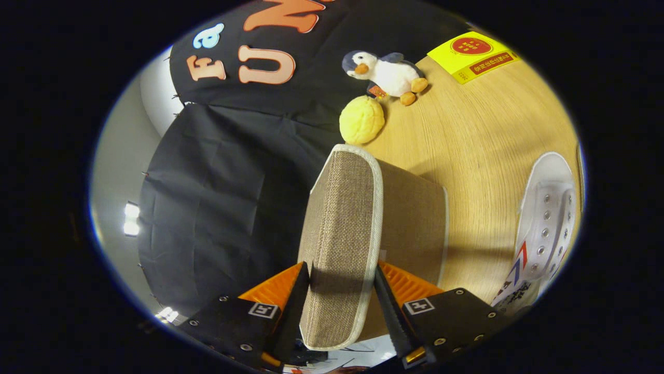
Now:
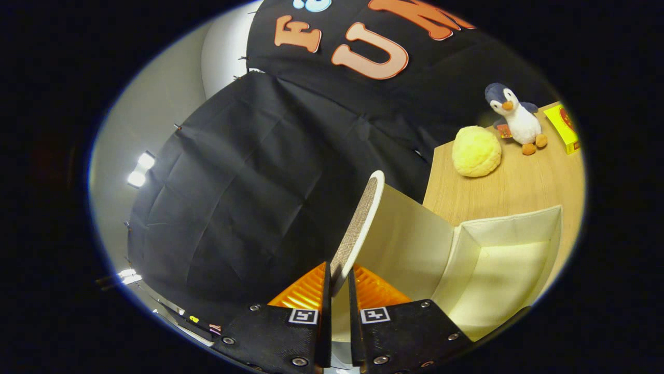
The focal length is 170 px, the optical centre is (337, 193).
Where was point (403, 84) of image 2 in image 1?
[304, 79]
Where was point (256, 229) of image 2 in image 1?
[230, 235]
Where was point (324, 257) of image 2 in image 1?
[291, 245]
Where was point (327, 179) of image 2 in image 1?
[270, 179]
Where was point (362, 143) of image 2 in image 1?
[290, 140]
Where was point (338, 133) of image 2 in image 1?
[268, 137]
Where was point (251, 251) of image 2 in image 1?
[233, 254]
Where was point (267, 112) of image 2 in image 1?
[208, 138]
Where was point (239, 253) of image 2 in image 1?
[225, 259]
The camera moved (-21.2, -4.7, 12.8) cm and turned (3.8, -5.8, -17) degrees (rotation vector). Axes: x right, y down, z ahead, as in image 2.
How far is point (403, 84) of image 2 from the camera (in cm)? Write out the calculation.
In image 1: (304, 79)
Lens distortion: too large to triangulate
Estimated depth ≈ 57.5 cm
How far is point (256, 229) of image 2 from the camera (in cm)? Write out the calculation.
In image 1: (230, 235)
Lens distortion: too large to triangulate
Estimated depth ≈ 76.6 cm
